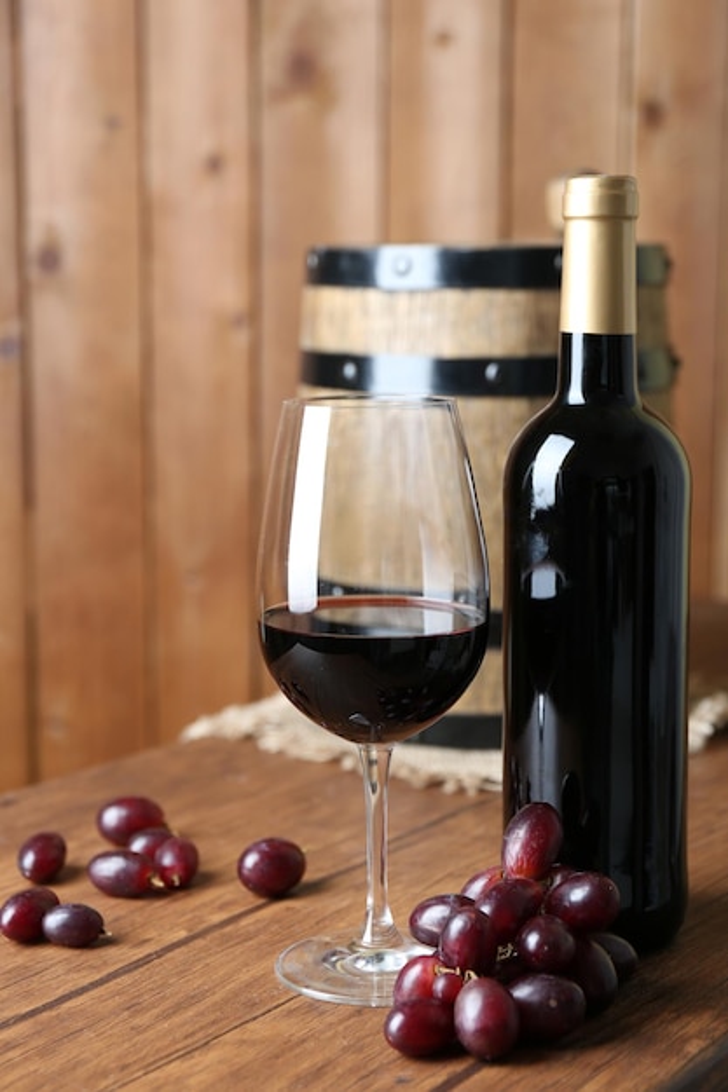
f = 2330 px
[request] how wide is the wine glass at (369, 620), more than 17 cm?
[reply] no
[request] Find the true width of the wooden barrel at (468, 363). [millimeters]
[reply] 184 mm
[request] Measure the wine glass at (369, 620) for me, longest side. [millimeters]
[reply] 221 mm
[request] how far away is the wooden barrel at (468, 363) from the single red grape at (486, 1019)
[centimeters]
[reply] 45.4 cm
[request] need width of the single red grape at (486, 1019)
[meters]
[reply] 0.022 m
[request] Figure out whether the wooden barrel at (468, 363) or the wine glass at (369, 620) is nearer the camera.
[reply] the wine glass
